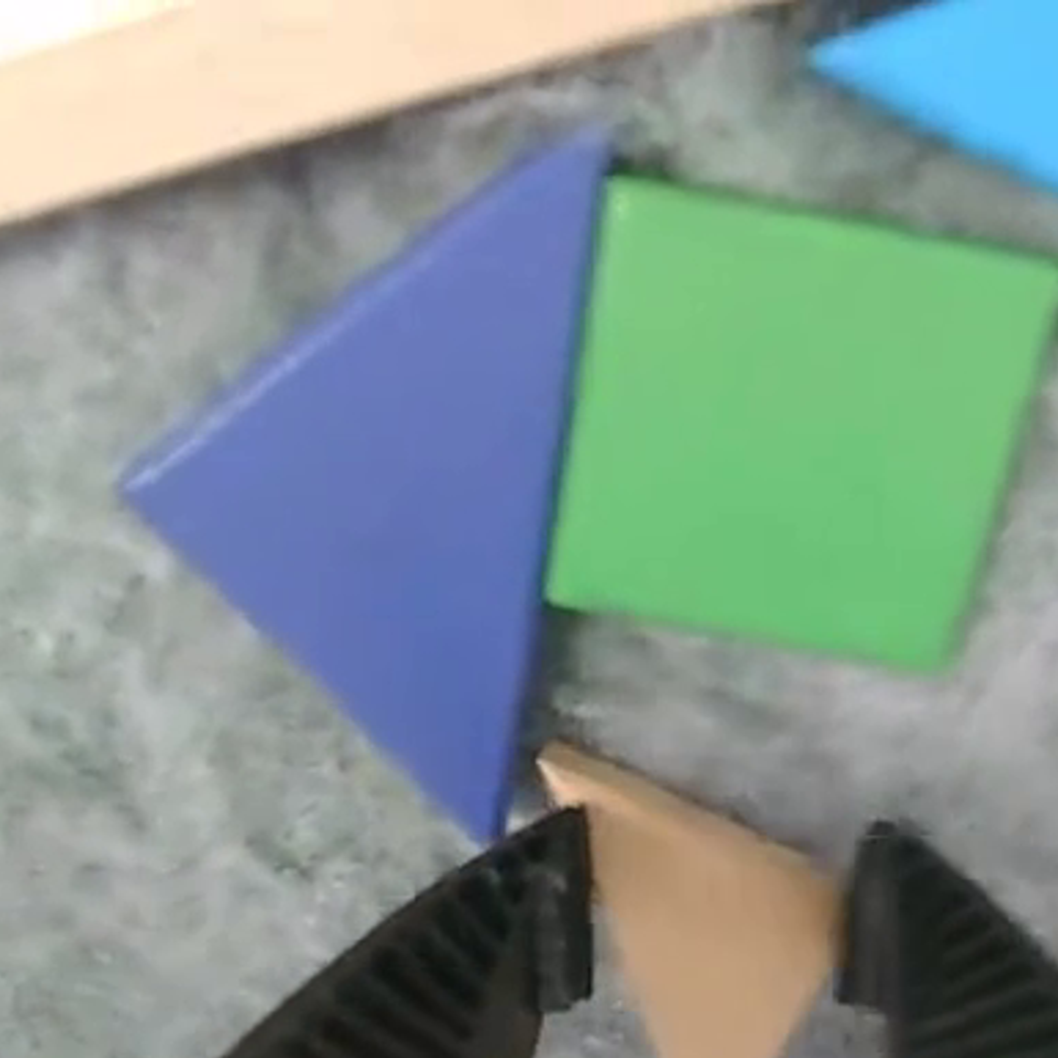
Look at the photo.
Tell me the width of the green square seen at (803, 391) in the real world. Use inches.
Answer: 1.4 in, roughly.
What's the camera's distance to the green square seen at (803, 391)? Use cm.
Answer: 9.7 cm, roughly.
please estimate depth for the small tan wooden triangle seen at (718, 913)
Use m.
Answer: Around 0.118 m.
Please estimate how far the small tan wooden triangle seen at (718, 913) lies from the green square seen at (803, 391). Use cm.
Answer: About 5.0 cm apart.
